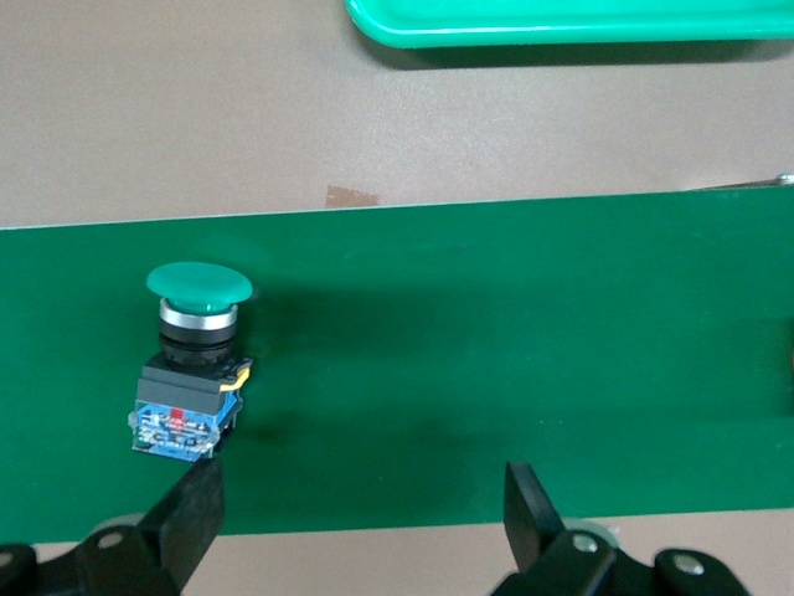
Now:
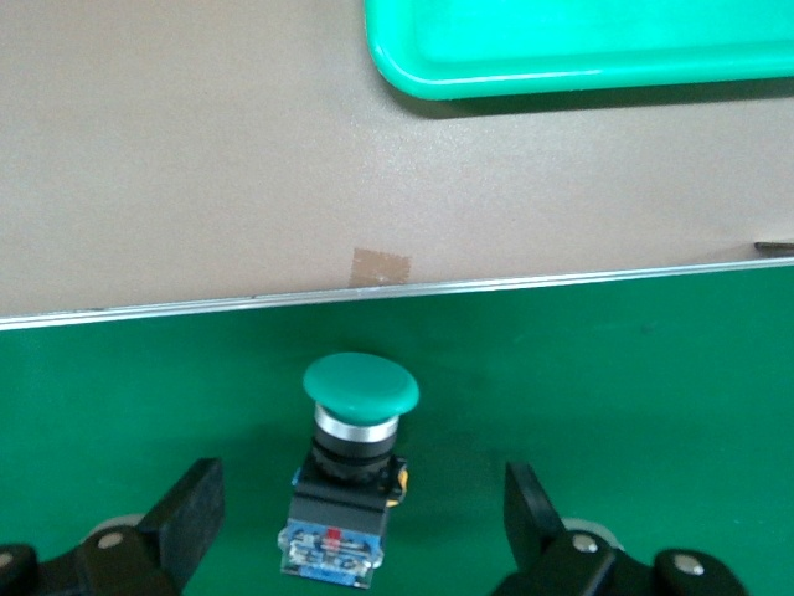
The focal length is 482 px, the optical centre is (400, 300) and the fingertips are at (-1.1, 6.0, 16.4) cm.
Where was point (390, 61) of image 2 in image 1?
[362, 11]
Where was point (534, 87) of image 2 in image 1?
[488, 40]
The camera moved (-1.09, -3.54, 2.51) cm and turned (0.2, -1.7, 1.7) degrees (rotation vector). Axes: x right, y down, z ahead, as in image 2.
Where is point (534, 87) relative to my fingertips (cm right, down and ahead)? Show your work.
In image 1: (488, 40)
Lens distortion: small
Corrected for the turn = (488, 40) rotated by (-0.2, 1.7, -1.7) degrees = (495, 38)
Disparity in y = 38 − 87 = -49 px
Pixels from centre = 38 − 300 = -262 px
Depth = (focal length × move down − pixels from centre × move ahead) / disparity = (482 × (-3.54) − (-262) × 2.51) / (-49) = (-1706.28 − (-657.62)) / (-49) = -1048.66 / (-49) = 21.4 cm
Right of the camera = (x − centre x) × depth / focal length = (534 − 400) × 21.4 / 482 = 5.9 cm
Down from the camera = (y − centre y) × depth / focal length = (87 − 300) × 21.4 / 482 = -9.5 cm
From the fingertips = (right, down, depth) − fingertips = (5.9, -9.5, 21.4) − (-1.1, 6.0, 16.4) = (7.0, -15.5, 5.0) cm
If I closed now, would that point be between the fingertips? no
